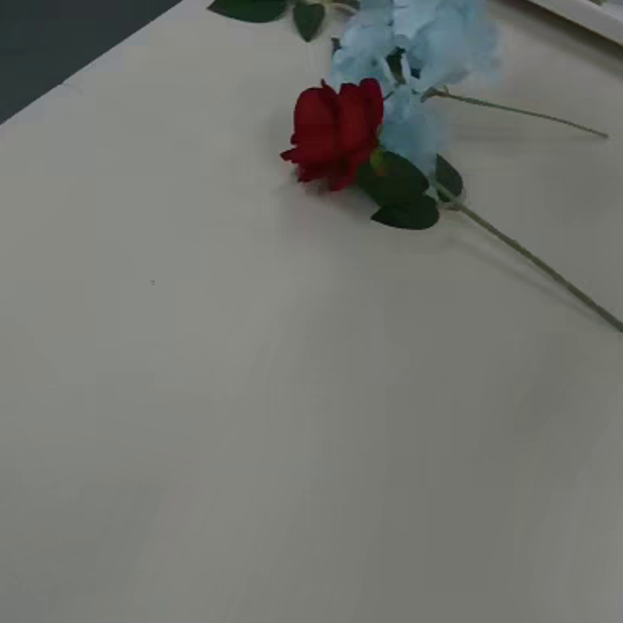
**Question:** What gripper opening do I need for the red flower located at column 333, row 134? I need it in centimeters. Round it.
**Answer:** 6 cm

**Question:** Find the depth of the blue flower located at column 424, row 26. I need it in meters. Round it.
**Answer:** 0.49 m

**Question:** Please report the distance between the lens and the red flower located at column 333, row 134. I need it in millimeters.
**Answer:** 467 mm

